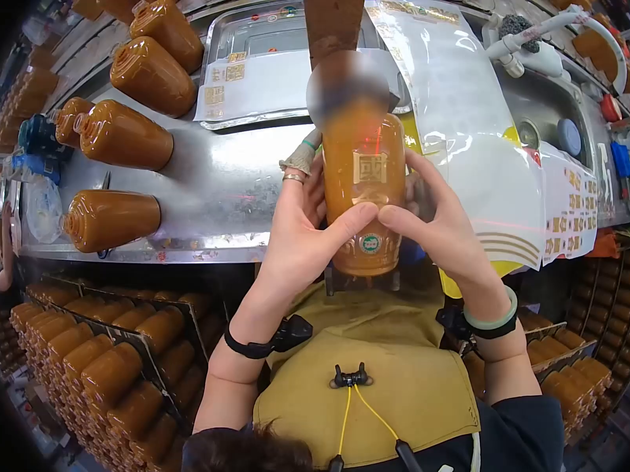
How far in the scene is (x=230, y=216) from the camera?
0.352 metres

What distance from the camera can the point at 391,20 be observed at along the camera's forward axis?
0.266 metres

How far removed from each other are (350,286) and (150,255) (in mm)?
353

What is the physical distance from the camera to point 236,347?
270 millimetres

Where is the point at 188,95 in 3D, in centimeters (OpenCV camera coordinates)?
(-21.5, -22.9, 31.1)

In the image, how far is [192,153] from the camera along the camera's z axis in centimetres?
35.0

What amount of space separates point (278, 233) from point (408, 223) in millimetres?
117

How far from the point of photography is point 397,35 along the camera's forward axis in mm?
272

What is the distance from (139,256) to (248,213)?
24.6cm

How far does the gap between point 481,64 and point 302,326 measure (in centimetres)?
53.3

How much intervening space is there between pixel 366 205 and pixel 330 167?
53 mm

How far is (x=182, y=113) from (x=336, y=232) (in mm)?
344

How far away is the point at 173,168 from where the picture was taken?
35.4cm

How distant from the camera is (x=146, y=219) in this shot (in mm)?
346

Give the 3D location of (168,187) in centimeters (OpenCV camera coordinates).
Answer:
(-25.5, -8.0, 35.9)

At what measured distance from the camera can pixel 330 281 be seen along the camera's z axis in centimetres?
31.7

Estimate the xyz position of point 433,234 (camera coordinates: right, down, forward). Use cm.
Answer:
(10.6, 0.0, 19.9)

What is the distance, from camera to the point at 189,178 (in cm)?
35.5
